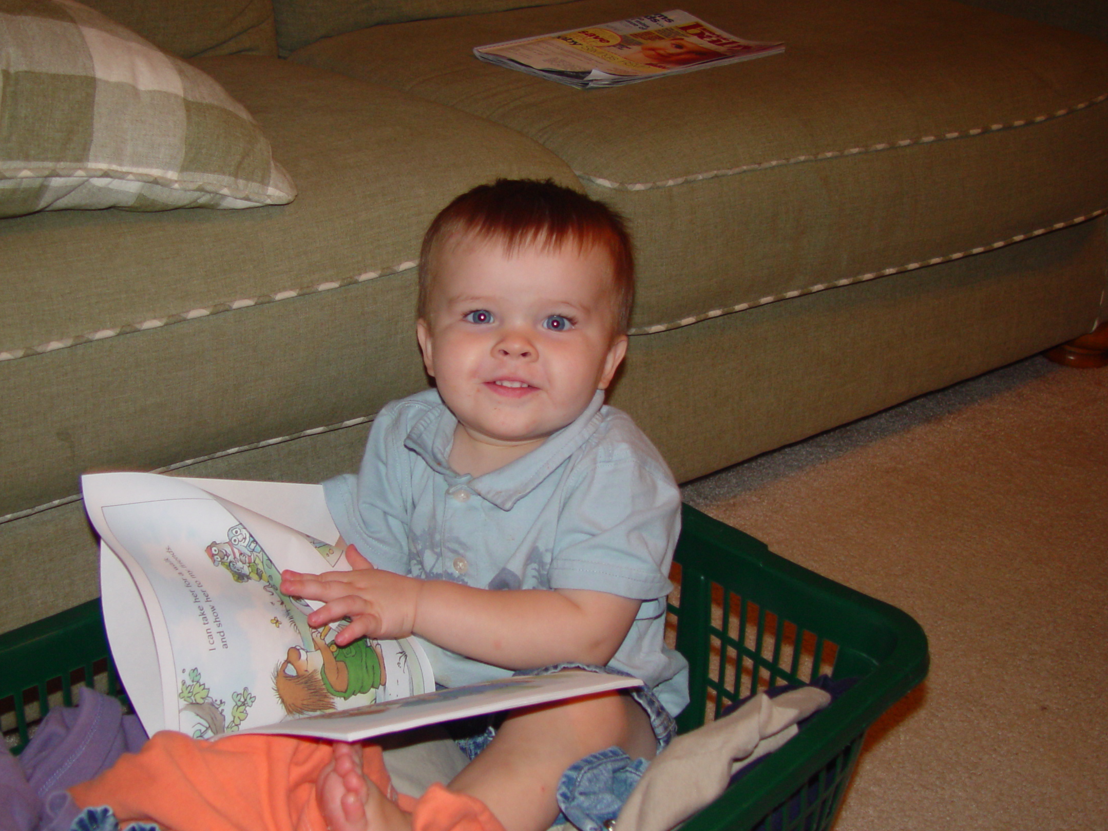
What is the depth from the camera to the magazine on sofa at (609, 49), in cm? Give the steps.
Edge pixels: (474, 53), (783, 45)
Physical span parallel to the image plane ≈ 36.2 cm
Apparent span = √((783 - 474)² + (53 - 45)²) = 309 px
Focal length ≈ 1100 px
Distance = focal length × physical span / apparent span = 1100 × 36.2 / 309 = 128.9 cm
